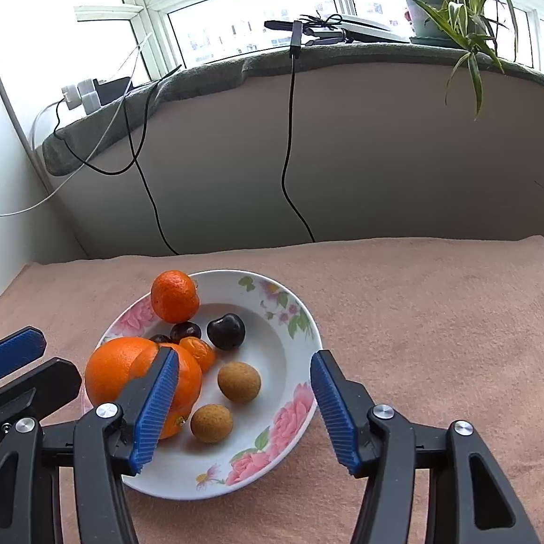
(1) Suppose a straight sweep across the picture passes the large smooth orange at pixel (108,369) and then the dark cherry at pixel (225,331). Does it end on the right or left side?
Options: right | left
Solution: right
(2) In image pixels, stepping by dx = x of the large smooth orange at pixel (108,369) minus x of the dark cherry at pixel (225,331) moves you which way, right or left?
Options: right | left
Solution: left
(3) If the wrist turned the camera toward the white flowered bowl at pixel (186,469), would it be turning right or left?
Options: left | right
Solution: left
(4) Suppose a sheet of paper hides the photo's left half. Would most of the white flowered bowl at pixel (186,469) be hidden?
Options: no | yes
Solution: yes
